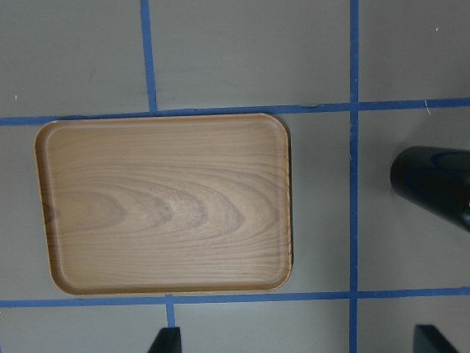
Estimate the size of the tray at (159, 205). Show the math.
Real size: about 31.4 cm
Edge pixels: (43, 208), (289, 201)
Size in the image = sqrt((289 - 43)^2 + (208 - 201)^2) = 246 px
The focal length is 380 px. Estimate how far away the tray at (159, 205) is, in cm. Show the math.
Depth = focal length * real size / size in the image = 380 * 31.4 / 246 = 48.5 cm
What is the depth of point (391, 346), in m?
0.515
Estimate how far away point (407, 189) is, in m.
0.426
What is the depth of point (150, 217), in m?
0.487
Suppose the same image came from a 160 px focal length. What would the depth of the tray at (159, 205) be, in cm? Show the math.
Depth = focal length * real size / size in the image = 160 * 31.4 / 246 = 20.4 cm
